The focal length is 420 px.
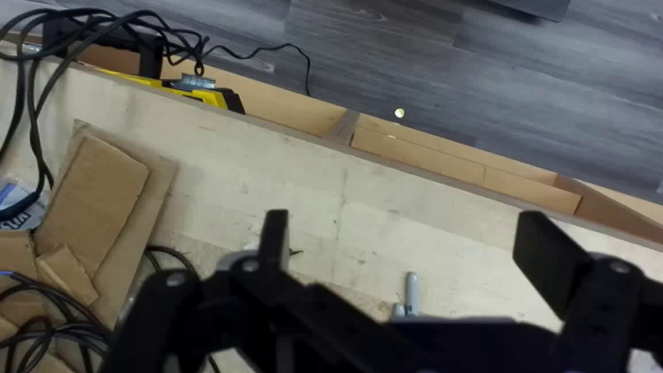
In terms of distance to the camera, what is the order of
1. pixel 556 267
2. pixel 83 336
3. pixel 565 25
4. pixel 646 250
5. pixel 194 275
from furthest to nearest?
pixel 565 25, pixel 83 336, pixel 646 250, pixel 556 267, pixel 194 275

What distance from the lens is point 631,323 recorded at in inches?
3.47

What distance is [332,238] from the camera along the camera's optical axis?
434 mm

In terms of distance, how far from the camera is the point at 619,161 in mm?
1303

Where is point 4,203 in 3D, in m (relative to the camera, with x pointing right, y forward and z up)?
(-0.352, 0.449, -0.018)

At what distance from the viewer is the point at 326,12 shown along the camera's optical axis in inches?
49.80

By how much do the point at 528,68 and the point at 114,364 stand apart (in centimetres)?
138.9

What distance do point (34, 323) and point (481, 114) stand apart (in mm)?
1219

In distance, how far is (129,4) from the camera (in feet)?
4.328

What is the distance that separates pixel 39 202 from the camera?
17.57 inches

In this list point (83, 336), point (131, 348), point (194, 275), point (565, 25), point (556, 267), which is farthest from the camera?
point (565, 25)

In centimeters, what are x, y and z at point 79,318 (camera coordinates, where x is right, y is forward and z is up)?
(-27.2, 45.2, -14.3)

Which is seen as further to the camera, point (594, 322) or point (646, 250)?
point (646, 250)

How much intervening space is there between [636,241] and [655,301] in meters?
0.367

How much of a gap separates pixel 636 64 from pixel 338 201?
4.076 feet

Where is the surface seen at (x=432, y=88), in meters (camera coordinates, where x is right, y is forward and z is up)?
(0.311, 1.302, 0.301)

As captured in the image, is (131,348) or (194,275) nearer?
(131,348)

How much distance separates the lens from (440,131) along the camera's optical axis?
52.51 inches

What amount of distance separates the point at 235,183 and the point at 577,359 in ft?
1.261

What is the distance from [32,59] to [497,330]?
19.48 inches

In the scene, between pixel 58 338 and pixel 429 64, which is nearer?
pixel 58 338

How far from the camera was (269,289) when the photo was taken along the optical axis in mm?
104

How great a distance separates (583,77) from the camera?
125.2 cm
